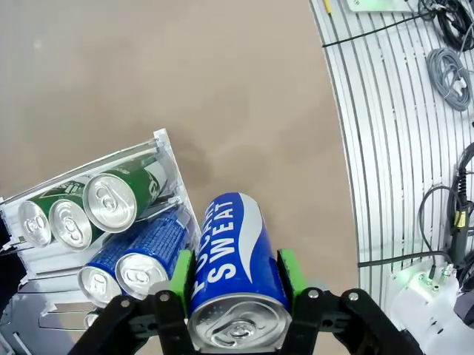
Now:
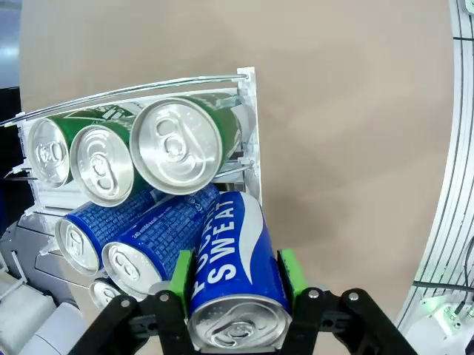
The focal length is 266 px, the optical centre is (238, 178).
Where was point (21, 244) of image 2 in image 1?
[20, 325]
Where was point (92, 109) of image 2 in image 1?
[57, 188]
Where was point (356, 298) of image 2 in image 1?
on the gripper
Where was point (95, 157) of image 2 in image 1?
[65, 220]
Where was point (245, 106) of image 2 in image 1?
[163, 159]
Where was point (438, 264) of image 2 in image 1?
[394, 239]
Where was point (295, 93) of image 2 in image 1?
[200, 139]
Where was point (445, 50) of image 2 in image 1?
[318, 62]
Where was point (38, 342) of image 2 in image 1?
out of view
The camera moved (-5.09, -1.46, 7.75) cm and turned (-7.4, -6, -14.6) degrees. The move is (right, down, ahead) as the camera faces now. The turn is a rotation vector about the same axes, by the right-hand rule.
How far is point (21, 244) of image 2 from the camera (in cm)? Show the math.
In image 1: (20, 325)
Lens distortion: too large to triangulate
Depth by eye ≈ 179.8 cm
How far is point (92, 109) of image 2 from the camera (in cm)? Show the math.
In image 1: (57, 188)
Lens distortion: too large to triangulate
Depth by eye ≈ 19.4 cm
